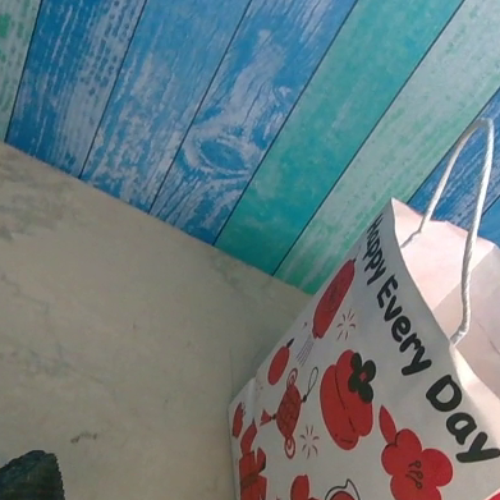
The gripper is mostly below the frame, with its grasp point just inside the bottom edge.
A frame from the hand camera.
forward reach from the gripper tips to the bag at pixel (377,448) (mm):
135
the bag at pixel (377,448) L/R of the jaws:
right
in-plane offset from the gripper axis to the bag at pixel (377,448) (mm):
right: 49 / down: 120
